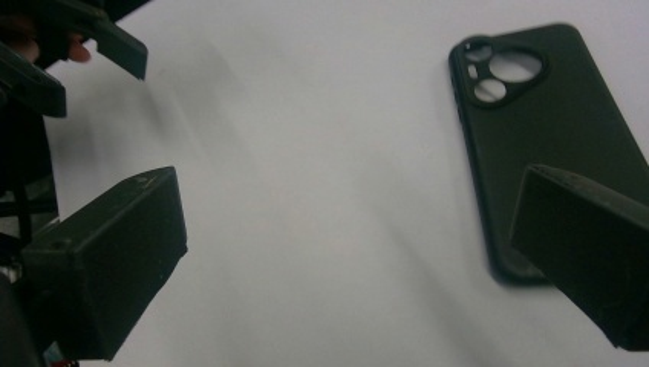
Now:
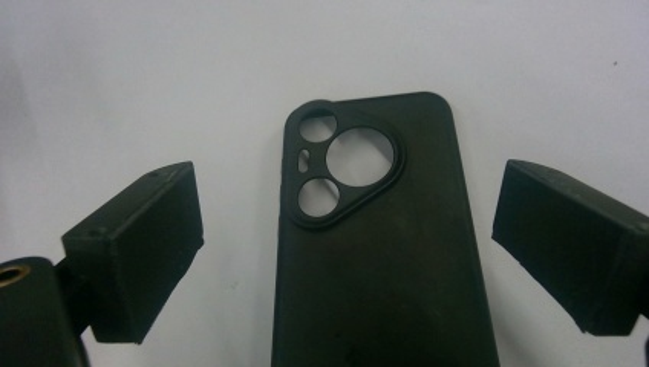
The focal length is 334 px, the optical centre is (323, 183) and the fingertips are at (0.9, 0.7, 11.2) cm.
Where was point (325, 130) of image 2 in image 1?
[485, 52]
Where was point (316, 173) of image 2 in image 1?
[484, 77]
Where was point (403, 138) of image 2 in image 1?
[545, 52]
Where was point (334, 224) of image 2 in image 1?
[504, 104]
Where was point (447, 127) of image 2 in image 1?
[579, 44]
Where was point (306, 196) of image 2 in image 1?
[479, 91]
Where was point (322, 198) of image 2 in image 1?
[491, 91]
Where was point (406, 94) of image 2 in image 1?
[543, 25]
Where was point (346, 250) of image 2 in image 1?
[517, 117]
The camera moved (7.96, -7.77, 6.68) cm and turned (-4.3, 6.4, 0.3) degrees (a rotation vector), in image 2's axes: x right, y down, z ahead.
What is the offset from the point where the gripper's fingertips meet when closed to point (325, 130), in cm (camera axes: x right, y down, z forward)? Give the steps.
Match in image 1: (485, 52)
Lens distortion: small
Without the rotation = (485, 52) rotated by (4.3, -6.4, -0.3) degrees = (445, 28)
Disparity in x = 445 − 325 = 120 px
Pixels from centre = 445 − 323 = 122 px
Depth = (focal length × move right − pixels from centre × move ahead) / disparity = (334 × 7.96 − 122 × 6.68) / 120 = (2658.64 − 814.96) / 120 = 1843.68 / 120 = 15.4 cm
Right of the camera = (x − centre x) × depth / focal length = (325 − 323) × 15.4 / 334 = 0.1 cm
Down from the camera = (y − centre y) × depth / focal length = (130 − 183) × 15.4 / 334 = -2.4 cm
From the fingertips = (right, down, depth) − fingertips = (0.1, -2.4, 15.4) − (0.9, 0.7, 11.2) = (-0.8, -3.1, 4.2) cm
Between the fingers? no
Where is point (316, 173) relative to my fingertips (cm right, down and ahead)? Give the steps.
Match in image 1: (484, 77)
Lens distortion: small
Without the rotation = (484, 77) rotated by (4.3, -6.4, -0.3) degrees = (443, 54)
Disparity in x = 443 − 316 = 127 px
Pixels from centre = 443 − 323 = 120 px
Depth = (focal length × move right − pixels from centre × move ahead) / disparity = (334 × 7.96 − 120 × 6.68) / 127 = (2658.64 − 801.6) / 127 = 1857.04 / 127 = 14.6 cm
Right of the camera = (x − centre x) × depth / focal length = (316 − 323) × 14.6 / 334 = -0.3 cm
Down from the camera = (y − centre y) × depth / focal length = (173 − 183) × 14.6 / 334 = -0.4 cm
From the fingertips = (right, down, depth) − fingertips = (-0.3, -0.4, 14.6) − (0.9, 0.7, 11.2) = (-1.2, -1.1, 3.4) cm
Between the fingers? no
